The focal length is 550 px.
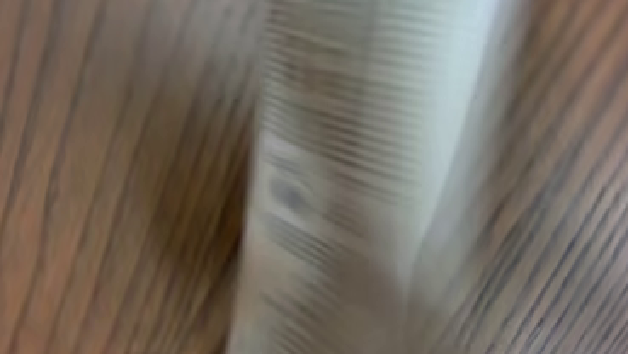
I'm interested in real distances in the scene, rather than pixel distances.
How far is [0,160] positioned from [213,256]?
64 millimetres

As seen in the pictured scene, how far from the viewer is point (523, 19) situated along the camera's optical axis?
142mm

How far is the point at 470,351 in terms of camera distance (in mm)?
164

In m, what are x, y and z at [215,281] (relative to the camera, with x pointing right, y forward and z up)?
(-0.029, 0.160, -0.030)

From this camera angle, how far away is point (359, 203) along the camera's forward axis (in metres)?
0.150

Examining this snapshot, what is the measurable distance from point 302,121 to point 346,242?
0.115 feet

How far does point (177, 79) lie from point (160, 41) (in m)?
0.010

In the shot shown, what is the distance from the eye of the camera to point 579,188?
152mm

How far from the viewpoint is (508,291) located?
0.160 metres

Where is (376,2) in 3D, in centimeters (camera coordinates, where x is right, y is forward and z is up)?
(1.6, 14.1, 4.4)

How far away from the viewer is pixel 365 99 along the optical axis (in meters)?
0.145

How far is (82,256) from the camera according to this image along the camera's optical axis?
158 millimetres

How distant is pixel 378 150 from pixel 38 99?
3.64 inches

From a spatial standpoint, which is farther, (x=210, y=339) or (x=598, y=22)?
(x=210, y=339)

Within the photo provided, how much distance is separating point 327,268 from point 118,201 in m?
0.061

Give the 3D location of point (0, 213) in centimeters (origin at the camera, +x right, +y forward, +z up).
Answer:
(-8.9, 15.5, -1.0)

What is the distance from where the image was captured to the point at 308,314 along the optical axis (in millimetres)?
156

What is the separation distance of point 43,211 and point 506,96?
13.1cm

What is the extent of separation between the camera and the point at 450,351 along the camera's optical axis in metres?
0.164
